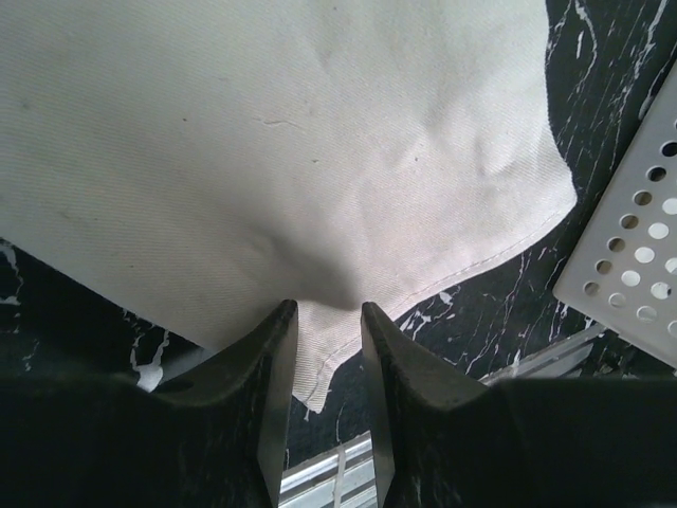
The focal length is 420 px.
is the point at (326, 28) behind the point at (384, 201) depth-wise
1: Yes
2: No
2
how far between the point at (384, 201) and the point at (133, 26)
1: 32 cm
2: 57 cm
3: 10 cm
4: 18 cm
3
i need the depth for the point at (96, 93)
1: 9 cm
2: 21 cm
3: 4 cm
1
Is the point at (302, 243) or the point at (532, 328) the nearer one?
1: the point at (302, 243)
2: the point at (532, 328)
1
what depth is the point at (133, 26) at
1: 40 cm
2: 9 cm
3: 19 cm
2
